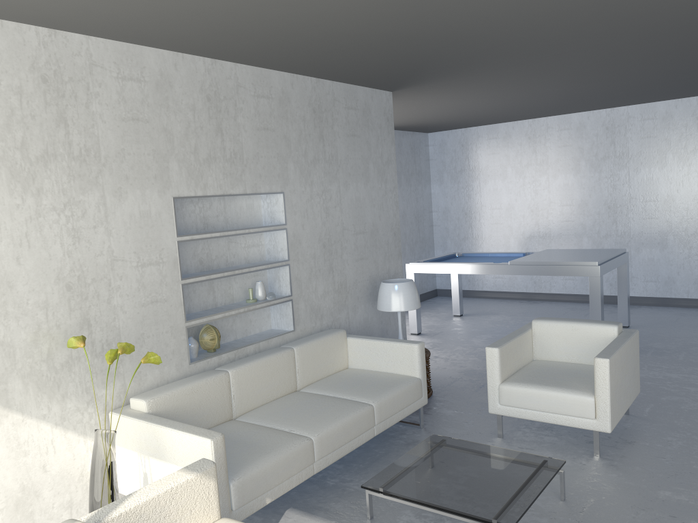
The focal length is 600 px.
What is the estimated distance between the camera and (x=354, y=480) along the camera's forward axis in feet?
11.3

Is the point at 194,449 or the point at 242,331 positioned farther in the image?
the point at 242,331

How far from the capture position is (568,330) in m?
4.11

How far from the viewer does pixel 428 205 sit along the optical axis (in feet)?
30.0

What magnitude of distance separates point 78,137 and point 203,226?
1.06 m

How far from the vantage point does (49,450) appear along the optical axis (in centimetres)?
290

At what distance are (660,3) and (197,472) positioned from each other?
10.6 ft

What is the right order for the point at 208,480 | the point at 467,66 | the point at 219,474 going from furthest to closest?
the point at 467,66
the point at 219,474
the point at 208,480

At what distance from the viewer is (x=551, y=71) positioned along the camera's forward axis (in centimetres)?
488

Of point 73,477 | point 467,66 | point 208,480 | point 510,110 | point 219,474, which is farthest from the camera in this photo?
point 510,110

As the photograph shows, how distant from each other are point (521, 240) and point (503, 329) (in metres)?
2.06

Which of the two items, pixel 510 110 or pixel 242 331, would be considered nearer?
pixel 242 331

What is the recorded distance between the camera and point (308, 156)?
4409 millimetres

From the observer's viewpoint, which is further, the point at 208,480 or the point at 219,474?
the point at 219,474

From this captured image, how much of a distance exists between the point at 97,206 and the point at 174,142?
2.05ft

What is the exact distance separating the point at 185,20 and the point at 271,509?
8.23ft

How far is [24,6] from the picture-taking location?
2.57m

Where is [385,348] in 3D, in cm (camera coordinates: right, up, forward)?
(25, -61, 422)

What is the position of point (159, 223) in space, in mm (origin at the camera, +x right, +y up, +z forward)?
(-1063, 212, 3386)

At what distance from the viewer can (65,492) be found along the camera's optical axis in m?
2.96

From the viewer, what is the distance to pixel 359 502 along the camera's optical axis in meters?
3.18

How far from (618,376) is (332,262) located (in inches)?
84.0

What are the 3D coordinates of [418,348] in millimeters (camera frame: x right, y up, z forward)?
(471, -585, 4072)
